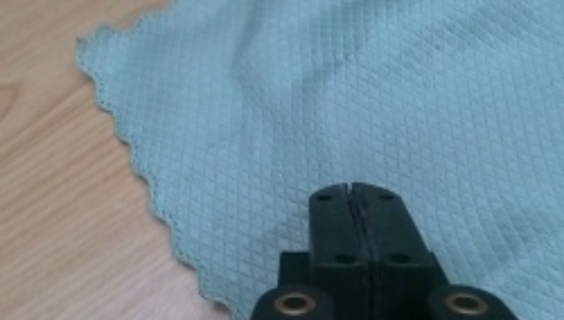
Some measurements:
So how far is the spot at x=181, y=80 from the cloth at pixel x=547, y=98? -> 10.0 cm
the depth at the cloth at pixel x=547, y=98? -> 12.6 cm
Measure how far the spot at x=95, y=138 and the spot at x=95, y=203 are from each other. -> 2.1 cm
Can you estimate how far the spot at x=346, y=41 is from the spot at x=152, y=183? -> 6.8 cm
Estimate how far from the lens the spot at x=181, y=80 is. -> 14.6 cm
